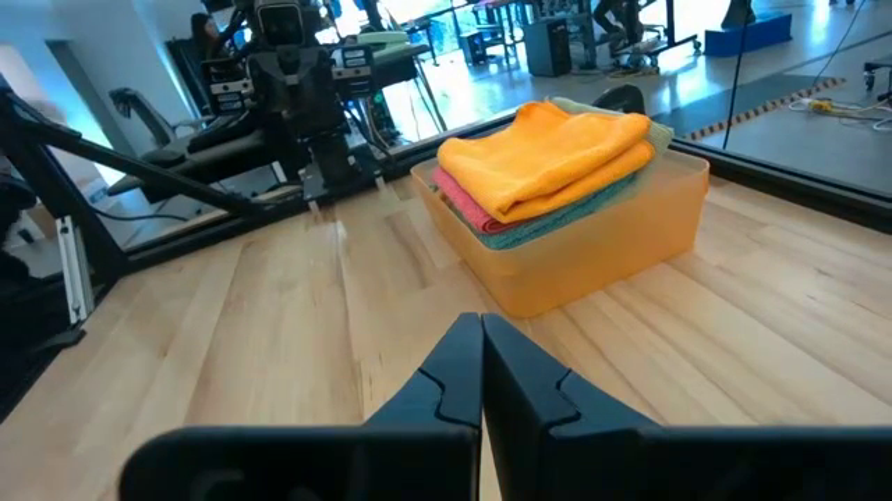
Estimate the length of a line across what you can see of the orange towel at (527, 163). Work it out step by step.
True size ≈ 15.1 cm
Edge pixels: (467, 191), (634, 114)
Size in pixels = √((634 - 467)² + (191 - 114)²) = 184 px
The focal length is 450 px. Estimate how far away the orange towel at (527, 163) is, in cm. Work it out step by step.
Distance from the camera = focal length × true size / size in pixels = 450 × 15.1 / 184 = 36.9 cm
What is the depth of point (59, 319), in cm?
57.9
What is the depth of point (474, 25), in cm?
487.5
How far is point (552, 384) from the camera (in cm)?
7.0
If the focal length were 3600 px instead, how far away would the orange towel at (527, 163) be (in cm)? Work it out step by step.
Distance from the camera = focal length × true size / size in pixels = 3600 × 15.1 / 184 = 295.4 cm
